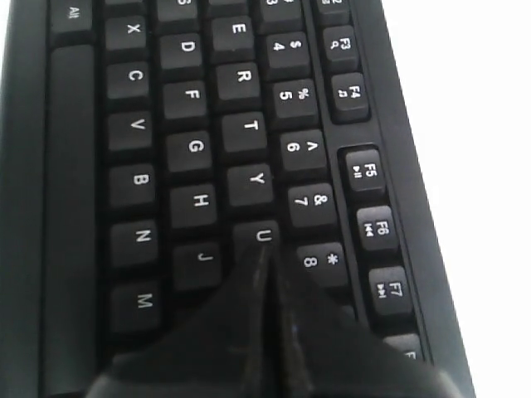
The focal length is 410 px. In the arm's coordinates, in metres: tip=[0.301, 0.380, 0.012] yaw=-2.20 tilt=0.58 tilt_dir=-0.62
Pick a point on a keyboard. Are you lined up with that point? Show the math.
Keyboard: at (179, 133)
Going straight down, the gripper lands at: (269, 296)
Offset right in the picture ≈ -0.032 m
Offset up in the picture ≈ 0.054 m
Picture right, in the arm's axes = (cos(yaw), sin(yaw)) = (cos(-2.20), sin(-2.20)) = (-0.589, -0.808)
Picture up, in the arm's axes = (-sin(yaw), cos(yaw)) = (0.808, -0.589)
Move = offset right · picture right + offset up · picture up = -0.032 · (-0.589, -0.808) + 0.054 · (0.808, -0.589) = (0.062, -0.006) m
Goal = tip + move = (0.301, 0.380) + (0.062, -0.006) = (0.363, 0.374) m
Distance to move = √(0.062² + (-0.006)²) = 0.062 m
Lined up (within 0.02 m)? 0.062 ≥ 0.02, so no
